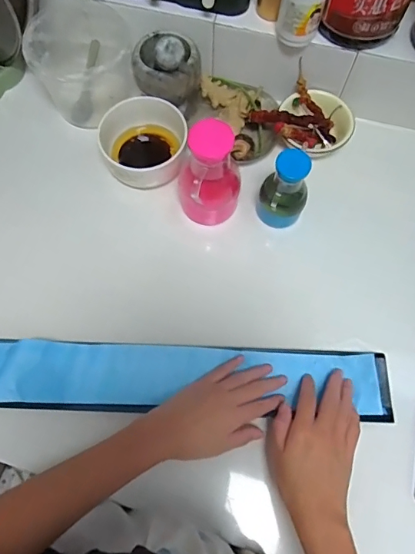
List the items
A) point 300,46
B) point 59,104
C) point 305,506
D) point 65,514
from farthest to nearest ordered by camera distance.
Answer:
point 59,104
point 300,46
point 305,506
point 65,514

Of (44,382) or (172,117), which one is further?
(172,117)

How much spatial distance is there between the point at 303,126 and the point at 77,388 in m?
0.467

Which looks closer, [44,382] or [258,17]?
[44,382]

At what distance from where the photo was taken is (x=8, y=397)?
0.463 metres

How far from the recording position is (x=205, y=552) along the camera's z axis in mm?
392

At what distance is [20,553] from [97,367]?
0.670 feet

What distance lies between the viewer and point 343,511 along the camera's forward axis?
0.424 meters

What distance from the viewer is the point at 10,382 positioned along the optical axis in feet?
1.528

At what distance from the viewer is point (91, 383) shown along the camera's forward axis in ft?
1.703

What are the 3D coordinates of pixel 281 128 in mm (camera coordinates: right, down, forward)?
(104, -210, 591)

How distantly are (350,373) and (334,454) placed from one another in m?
0.109

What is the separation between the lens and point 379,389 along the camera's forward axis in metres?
0.508

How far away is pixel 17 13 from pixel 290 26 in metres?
0.385

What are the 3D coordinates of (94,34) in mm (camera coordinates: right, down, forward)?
(-176, -379, 636)

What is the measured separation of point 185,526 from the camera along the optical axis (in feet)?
1.339

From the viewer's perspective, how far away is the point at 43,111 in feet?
2.115

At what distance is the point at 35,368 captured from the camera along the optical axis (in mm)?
488

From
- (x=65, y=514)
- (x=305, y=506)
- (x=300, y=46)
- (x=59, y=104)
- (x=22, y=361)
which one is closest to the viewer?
(x=65, y=514)

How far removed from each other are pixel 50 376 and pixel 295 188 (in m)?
0.374

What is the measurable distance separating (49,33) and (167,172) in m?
0.289

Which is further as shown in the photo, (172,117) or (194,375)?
(172,117)

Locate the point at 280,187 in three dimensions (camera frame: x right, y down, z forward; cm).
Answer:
(9.0, -11.1, 52.0)
